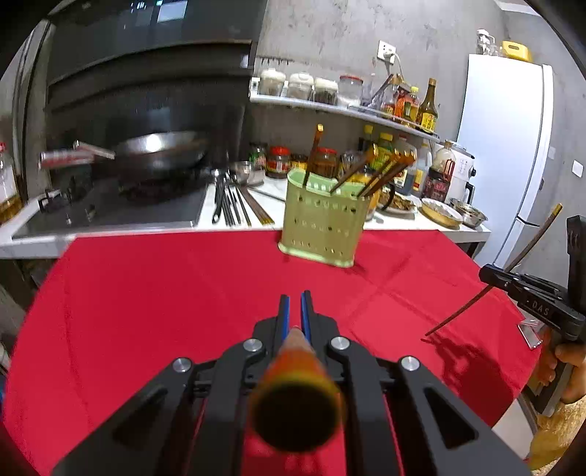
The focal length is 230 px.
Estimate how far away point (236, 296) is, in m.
0.301
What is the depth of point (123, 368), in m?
0.172
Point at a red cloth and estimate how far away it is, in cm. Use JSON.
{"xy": [121, 306], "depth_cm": 24.1}
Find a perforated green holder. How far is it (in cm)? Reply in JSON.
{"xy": [322, 227], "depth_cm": 37.0}
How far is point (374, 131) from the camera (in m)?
0.791
